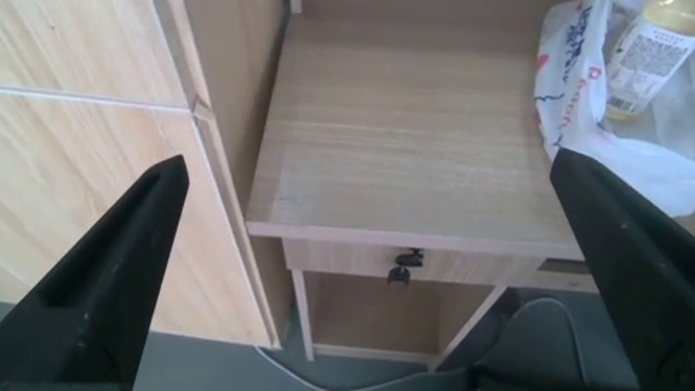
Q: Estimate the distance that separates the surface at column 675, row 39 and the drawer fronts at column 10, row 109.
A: Approximately 60.3 centimetres
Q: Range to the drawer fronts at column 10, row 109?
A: Approximately 40.3 centimetres
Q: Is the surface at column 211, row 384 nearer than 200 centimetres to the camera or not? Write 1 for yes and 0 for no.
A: 1
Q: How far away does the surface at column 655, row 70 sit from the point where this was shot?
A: Approximately 47.9 centimetres
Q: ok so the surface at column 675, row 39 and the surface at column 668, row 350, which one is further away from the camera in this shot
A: The surface at column 675, row 39
